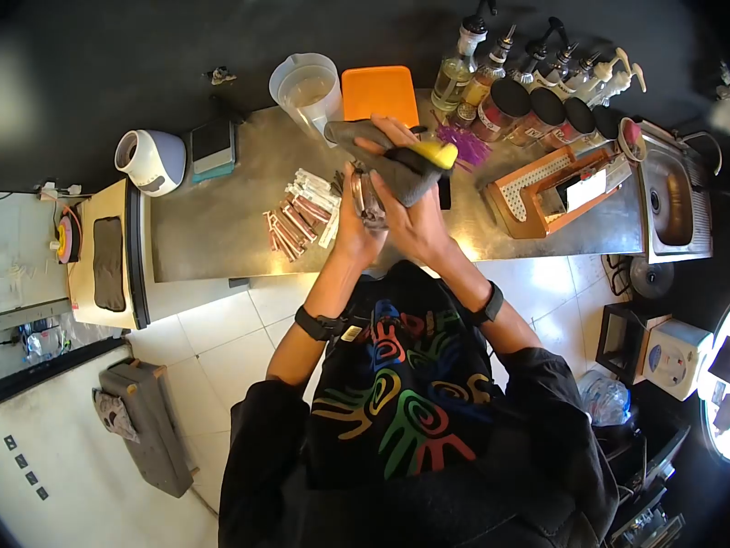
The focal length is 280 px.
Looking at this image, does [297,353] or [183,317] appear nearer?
[297,353]

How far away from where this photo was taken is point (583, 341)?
4.522 ft

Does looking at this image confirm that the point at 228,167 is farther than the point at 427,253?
Yes

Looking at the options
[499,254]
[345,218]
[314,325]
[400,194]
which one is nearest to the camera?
[400,194]

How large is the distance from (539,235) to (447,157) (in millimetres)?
395

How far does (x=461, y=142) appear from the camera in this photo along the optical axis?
0.608 m

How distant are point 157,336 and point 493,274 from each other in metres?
2.141

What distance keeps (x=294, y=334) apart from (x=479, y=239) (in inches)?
19.23

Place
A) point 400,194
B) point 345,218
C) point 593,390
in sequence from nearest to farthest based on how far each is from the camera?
point 400,194, point 345,218, point 593,390

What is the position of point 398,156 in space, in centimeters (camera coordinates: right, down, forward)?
(3.2, -10.7, 23.9)

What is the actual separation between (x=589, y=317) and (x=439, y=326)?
1.637 metres

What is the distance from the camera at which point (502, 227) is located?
64.5 centimetres

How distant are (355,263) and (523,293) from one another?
140.5 cm

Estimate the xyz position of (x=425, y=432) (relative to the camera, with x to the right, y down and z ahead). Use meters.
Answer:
(0.055, 0.138, 0.213)

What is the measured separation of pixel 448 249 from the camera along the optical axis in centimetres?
31.0

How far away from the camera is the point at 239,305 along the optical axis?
4.916 ft

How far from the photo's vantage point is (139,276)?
2.156ft

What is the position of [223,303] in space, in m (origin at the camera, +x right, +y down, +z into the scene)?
(-0.824, 0.174, 1.480)

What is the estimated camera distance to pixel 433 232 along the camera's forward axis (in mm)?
291

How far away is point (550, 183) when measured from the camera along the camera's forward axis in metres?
0.452

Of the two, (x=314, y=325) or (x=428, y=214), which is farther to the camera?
(x=314, y=325)

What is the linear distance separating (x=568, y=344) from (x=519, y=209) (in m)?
1.357

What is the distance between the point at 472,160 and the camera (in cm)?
61.2
